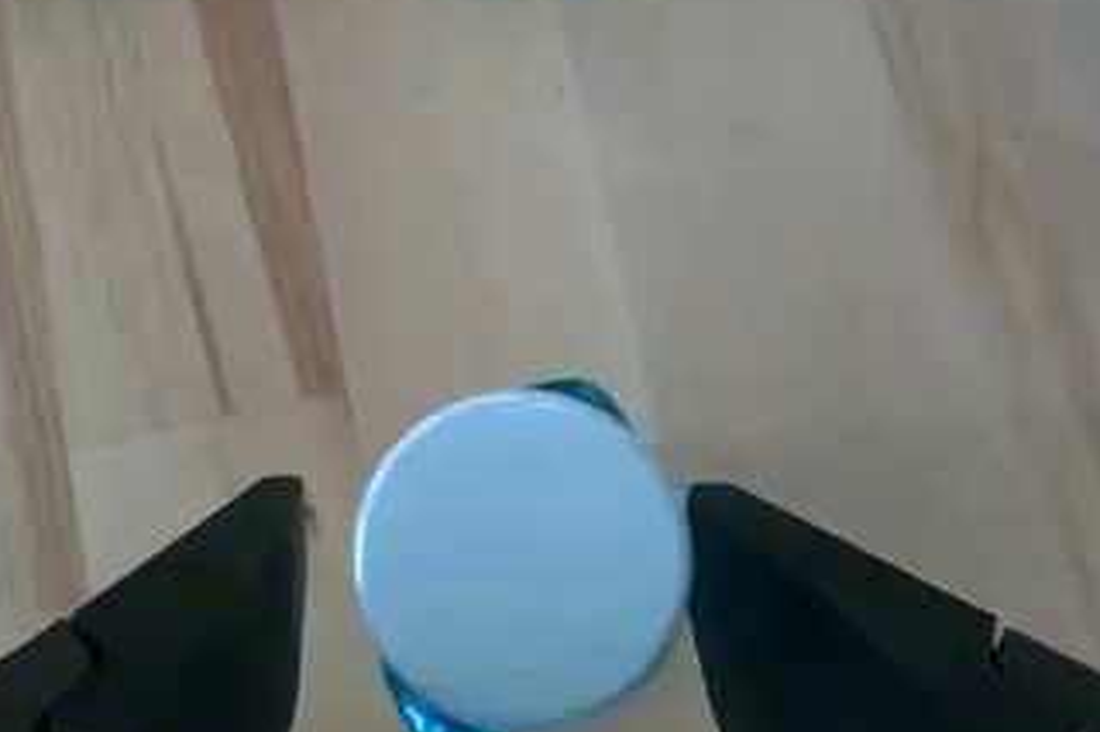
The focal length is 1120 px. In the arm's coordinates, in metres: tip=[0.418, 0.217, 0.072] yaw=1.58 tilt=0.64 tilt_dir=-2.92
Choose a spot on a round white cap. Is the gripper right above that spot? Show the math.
Round white cap: at (524, 565)
Going straight down, the gripper lands at: (508, 550)
Offset right in the image ≈ 0.004 m
Offset up in the image ≈ -0.005 m
Image right, in the arm's axes = (cos(yaw), sin(yaw)) = (cos(1.58), sin(1.58)) = (-0.009, 1.000)
Image up, in the arm's axes = (-sin(yaw), cos(yaw)) = (-1.000, -0.009)
Move = offset right * image right + offset up * image up = 0.004 * (-0.009, 1.000) + (-0.005) * (-1.000, -0.009) = (0.005, 0.004) m
Target = tip + move = (0.418, 0.217) + (0.005, 0.004) = (0.423, 0.221) m
Length of the move = sqrt(0.005^2 + 0.004^2) = 0.006 m
Lined up (within 0.02 m)? 0.006 < 0.02, so yes
